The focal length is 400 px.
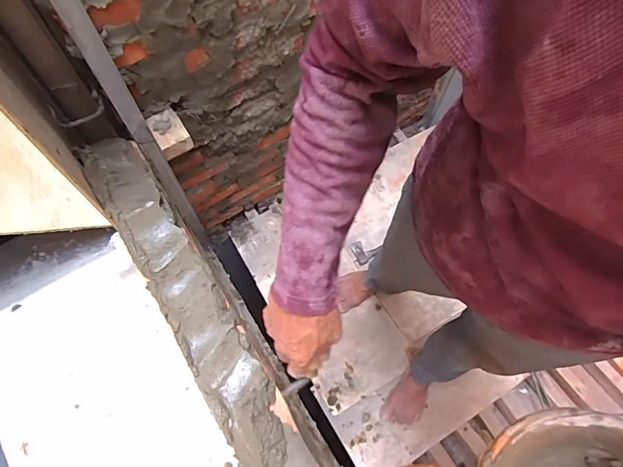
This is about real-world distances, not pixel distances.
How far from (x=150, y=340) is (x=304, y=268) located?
80.3 centimetres

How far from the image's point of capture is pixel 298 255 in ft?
1.316

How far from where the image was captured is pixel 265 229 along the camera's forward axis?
132.3 cm

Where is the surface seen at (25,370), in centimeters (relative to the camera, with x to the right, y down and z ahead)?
(-71.3, 34.2, 99.2)

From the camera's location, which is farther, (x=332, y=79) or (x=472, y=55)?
(x=332, y=79)

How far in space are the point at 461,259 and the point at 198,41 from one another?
0.581 m

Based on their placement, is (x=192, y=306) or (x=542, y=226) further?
(x=192, y=306)

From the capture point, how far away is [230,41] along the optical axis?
2.441 ft

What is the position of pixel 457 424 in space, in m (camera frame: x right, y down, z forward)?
(0.392, 0.515, 1.094)

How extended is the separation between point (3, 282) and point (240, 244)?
2.260 ft

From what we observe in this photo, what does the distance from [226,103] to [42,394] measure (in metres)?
0.833

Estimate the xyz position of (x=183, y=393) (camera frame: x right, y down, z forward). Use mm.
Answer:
(-322, 400, 1002)

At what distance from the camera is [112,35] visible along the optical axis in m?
0.600

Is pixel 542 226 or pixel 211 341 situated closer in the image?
pixel 542 226

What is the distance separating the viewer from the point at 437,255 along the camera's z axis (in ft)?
1.545

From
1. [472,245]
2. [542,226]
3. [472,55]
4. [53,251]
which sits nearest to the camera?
[472,55]

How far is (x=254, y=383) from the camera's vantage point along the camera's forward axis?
0.584 metres

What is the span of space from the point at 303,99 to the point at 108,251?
3.357 feet

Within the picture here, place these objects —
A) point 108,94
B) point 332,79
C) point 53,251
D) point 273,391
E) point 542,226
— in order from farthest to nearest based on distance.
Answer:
1. point 53,251
2. point 108,94
3. point 273,391
4. point 332,79
5. point 542,226

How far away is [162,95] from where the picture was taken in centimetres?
75.4

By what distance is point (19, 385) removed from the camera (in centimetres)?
97.7

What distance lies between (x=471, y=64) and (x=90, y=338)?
3.682ft

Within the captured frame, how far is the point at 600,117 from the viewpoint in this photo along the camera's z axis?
18.0cm
